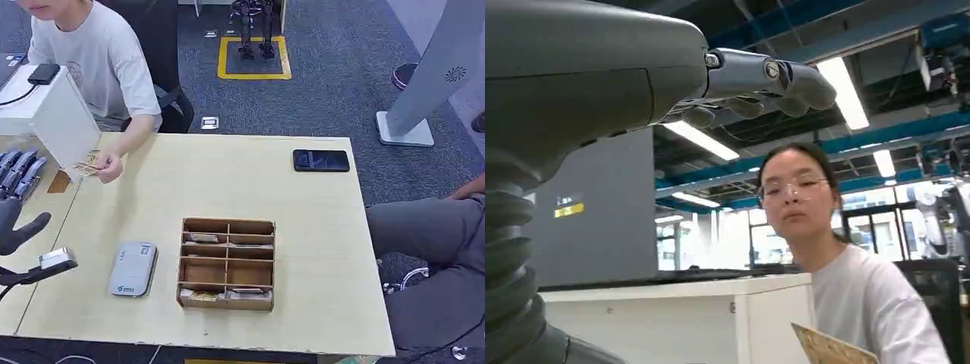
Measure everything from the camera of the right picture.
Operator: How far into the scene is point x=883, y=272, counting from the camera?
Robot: 0.554 m.
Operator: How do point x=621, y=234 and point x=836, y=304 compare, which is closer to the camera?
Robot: Point x=621, y=234.
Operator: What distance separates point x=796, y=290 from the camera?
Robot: 0.438 m.
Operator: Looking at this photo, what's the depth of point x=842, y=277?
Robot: 0.577 m.
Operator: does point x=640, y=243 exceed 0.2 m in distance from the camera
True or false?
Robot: True.
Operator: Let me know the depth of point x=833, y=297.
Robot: 0.569 m.
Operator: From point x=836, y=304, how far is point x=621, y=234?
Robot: 0.387 m.
